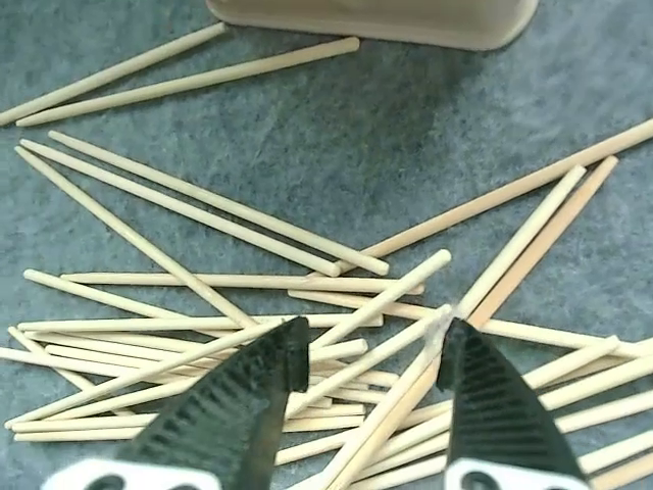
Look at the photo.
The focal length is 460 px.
Question: What depth does the camera see the surface at column 494, row 194 at? I need it in inches. Just the number.
Answer: 6.9

Question: is the surface at column 580, row 167 closer than 4 inches to the camera
True or false?
Answer: False

Question: From the camera's point of view, is the surface at column 425, row 230 more than 20 inches away? True or false?
Answer: False

Question: how far away is the surface at column 385, row 177 from the camera in this shot
I need it in inches. Just the number.
Answer: 7.6

Question: Checking: how far is the surface at column 169, row 314 from my camera right now? I need it in inches. Just the number.
Answer: 8.8

Question: Q: distance between the surface at column 169, row 314 and the surface at column 580, row 167? I need it in inches. Just the number.
Answer: 7.4

